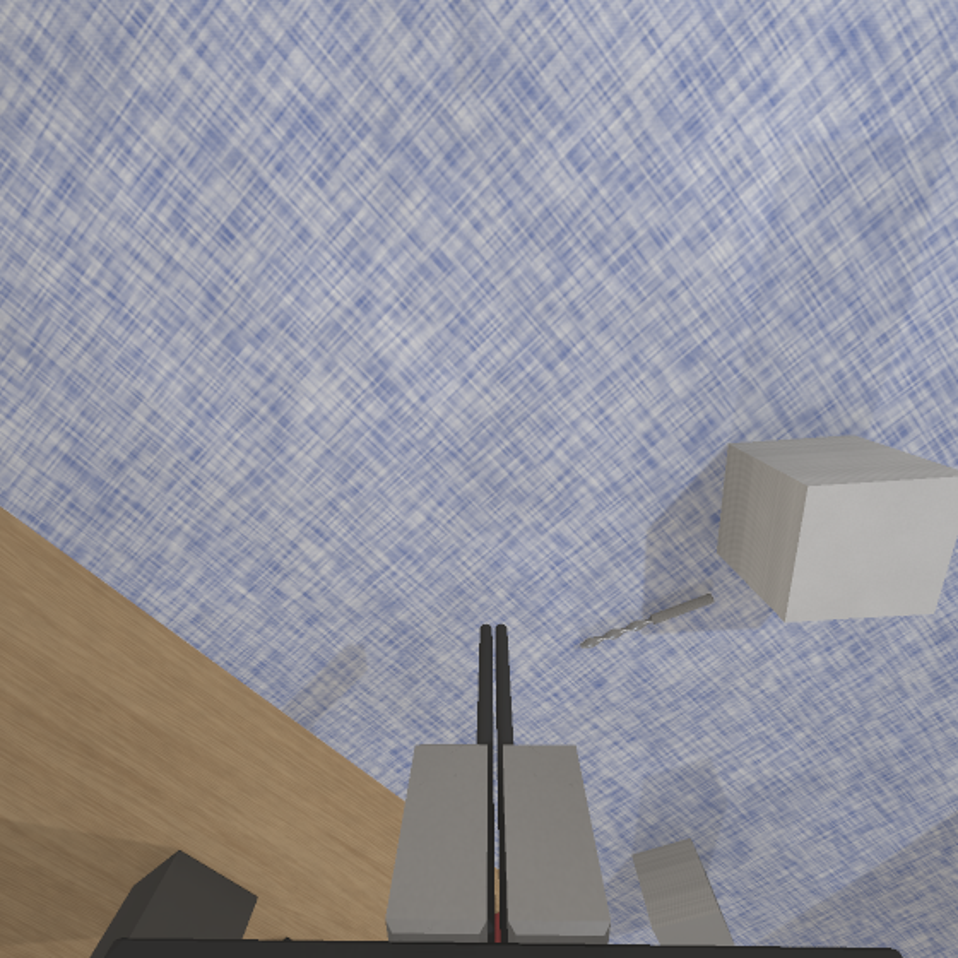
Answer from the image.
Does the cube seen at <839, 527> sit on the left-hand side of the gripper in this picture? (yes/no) No
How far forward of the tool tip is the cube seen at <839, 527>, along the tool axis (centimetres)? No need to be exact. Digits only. 3
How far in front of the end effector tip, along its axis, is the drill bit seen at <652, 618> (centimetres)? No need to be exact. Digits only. 7
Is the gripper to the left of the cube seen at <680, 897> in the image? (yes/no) Yes
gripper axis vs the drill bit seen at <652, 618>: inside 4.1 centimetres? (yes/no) No
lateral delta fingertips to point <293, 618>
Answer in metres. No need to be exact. left 0.09
